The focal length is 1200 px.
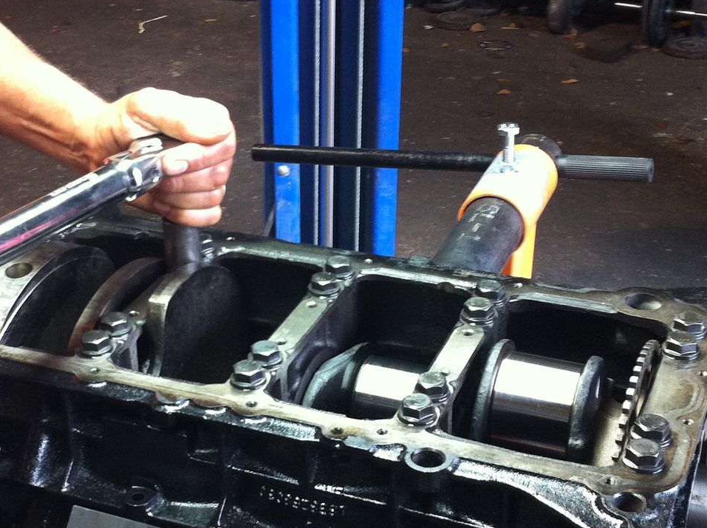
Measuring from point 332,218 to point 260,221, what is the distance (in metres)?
0.99

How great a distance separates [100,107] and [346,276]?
0.33 m

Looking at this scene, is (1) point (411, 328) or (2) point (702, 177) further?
(2) point (702, 177)

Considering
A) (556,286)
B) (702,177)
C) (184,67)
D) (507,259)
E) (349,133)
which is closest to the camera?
(556,286)

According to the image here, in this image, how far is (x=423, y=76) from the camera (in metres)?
4.32

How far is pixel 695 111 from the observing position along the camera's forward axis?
4046 mm

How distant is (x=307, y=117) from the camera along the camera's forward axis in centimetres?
228

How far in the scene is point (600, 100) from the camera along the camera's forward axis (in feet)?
13.5

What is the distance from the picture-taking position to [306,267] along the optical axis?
1.16 m

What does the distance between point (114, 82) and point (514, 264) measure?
9.74 feet

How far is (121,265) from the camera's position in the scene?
4.25ft

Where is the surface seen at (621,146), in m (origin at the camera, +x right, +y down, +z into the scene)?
(0.82, -0.36, 3.77)

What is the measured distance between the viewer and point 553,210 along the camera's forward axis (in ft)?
11.2

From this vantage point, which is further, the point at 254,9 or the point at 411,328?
the point at 254,9

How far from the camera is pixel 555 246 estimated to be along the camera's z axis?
3218mm

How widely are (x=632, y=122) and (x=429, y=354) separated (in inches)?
116

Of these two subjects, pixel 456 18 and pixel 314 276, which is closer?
pixel 314 276

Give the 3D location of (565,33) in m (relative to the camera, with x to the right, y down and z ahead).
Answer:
(0.81, -0.89, 4.72)

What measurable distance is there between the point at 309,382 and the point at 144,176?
241 mm

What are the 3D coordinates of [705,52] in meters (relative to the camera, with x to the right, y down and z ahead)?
(1.28, -0.78, 4.53)

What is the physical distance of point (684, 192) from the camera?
11.6 feet

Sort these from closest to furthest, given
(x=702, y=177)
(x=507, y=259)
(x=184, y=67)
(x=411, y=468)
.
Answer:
(x=411, y=468) < (x=507, y=259) < (x=702, y=177) < (x=184, y=67)

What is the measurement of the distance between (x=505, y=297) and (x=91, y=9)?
432 cm
